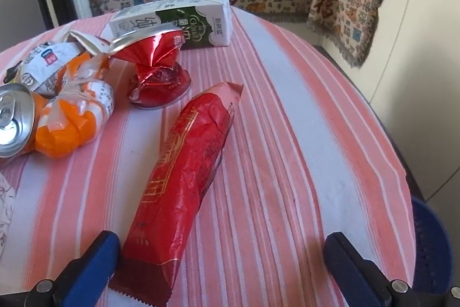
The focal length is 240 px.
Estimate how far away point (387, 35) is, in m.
0.56
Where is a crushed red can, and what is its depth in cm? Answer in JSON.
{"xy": [159, 80], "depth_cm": 15.1}
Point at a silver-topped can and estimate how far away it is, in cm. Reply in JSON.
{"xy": [18, 109], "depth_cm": 12.0}
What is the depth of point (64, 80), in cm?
14.8
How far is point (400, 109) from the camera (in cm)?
58.3
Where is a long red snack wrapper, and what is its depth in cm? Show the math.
Pixel: (181, 177)
Edge pixels: (149, 178), (202, 197)
Apparent size = sqrt((202 - 149)^2 + (197 - 178)^2) = 56 px
Actual size ≈ 2.6 cm
Depth = focal length * actual size / apparent size = 240 * 2.6 / 56 = 11.1 cm
